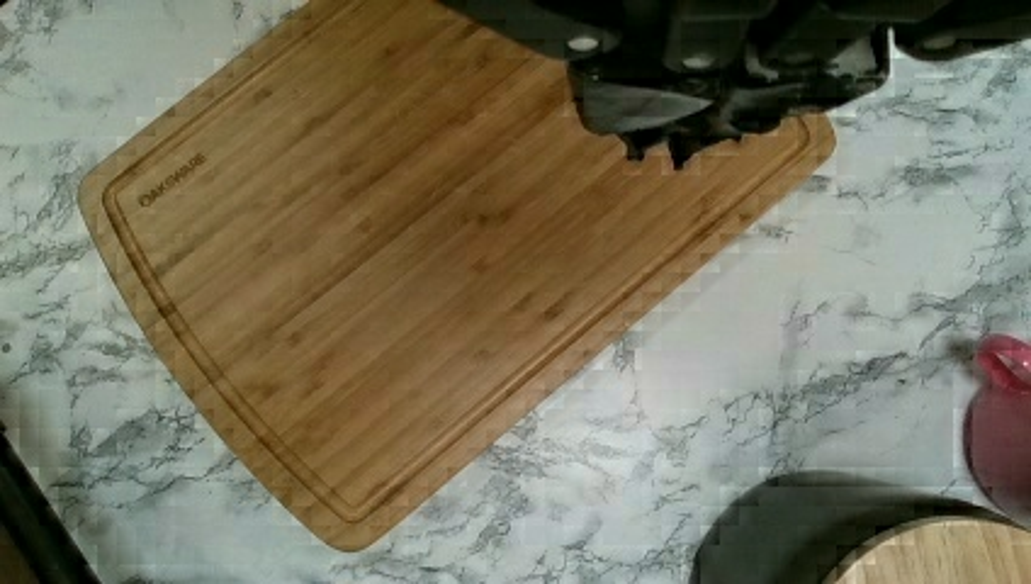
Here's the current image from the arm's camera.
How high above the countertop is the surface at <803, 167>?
Its height is 0.6 inches.
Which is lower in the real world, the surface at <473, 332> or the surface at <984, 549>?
The surface at <473, 332> is lower.
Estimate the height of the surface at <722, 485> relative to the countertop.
It's 0.0 inches up.
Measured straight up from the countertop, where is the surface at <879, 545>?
It's 5.8 inches up.
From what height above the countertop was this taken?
The camera is at 18.5 inches.
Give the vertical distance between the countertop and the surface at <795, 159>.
It's 0.7 inches up.
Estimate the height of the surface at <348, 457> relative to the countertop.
Its height is 0.6 inches.
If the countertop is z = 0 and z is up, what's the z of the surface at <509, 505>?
Its height is 0.0 inches.
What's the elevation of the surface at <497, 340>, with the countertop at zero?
Its height is 0.6 inches.
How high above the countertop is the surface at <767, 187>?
Its height is 0.6 inches.
